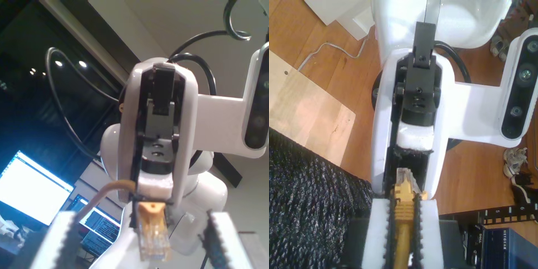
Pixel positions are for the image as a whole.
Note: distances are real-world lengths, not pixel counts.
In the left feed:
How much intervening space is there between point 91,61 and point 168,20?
80.3 centimetres

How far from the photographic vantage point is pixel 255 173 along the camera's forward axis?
127.04 inches

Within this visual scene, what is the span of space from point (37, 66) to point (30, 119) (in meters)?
0.428

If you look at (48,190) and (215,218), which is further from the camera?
(48,190)

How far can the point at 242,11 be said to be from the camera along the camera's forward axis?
6.631 feet

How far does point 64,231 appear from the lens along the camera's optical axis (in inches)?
4.64

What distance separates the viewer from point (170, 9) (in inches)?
93.27

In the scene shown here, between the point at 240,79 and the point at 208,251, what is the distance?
8.454 ft

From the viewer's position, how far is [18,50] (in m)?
2.672

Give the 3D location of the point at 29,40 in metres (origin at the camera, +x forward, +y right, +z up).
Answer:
(2.699, -0.806, 0.722)

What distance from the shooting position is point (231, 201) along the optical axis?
319.8cm

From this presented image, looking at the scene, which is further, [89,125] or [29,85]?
[89,125]

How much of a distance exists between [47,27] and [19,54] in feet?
1.030

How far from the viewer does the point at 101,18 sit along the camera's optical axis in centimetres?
252.2

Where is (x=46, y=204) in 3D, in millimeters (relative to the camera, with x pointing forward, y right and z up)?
(2170, -549, -439)

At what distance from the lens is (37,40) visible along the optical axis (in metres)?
2.730

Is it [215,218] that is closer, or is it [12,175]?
[215,218]
